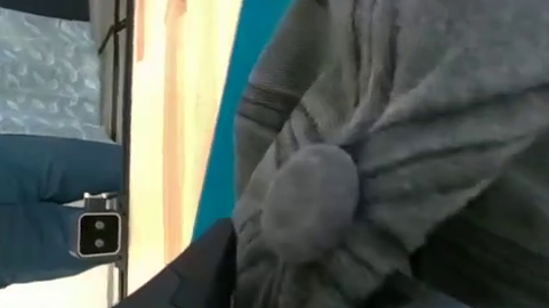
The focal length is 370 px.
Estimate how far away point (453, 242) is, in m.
0.10
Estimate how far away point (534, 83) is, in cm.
7.2
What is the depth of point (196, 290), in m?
0.06
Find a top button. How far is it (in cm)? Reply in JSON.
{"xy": [313, 210], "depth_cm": 7.3}
